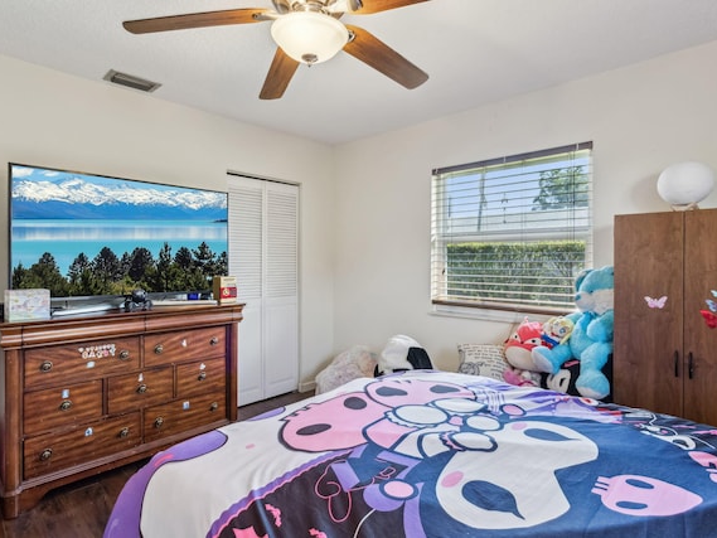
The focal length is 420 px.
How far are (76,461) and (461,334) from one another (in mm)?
2734

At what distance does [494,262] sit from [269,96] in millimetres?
2088

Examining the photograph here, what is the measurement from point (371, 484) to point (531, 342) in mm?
1953

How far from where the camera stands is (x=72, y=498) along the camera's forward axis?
2.29 m

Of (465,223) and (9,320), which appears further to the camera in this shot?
(465,223)

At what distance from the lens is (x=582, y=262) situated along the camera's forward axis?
2872mm

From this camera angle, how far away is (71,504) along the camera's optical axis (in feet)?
7.34

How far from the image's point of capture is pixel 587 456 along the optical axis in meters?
1.30

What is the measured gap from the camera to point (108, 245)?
106 inches

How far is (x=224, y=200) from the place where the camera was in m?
3.24

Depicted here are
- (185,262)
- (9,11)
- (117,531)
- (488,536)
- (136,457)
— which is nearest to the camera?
(488,536)

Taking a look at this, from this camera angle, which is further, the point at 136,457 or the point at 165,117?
the point at 165,117

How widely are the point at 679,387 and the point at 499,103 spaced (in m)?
2.19

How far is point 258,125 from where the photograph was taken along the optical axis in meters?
3.71

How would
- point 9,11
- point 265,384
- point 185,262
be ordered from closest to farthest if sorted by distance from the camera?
1. point 9,11
2. point 185,262
3. point 265,384

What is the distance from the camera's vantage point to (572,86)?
2866 mm

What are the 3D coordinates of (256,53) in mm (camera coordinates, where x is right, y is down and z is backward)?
(-596, -1254, -2421)

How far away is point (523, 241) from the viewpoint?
3.15m

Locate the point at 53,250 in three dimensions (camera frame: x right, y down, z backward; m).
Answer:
(-1.82, -0.11, -2.45)

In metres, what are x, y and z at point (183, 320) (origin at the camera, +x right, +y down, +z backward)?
(-1.17, 0.34, -2.75)

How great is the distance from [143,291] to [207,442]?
169cm

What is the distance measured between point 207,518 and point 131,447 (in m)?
1.85
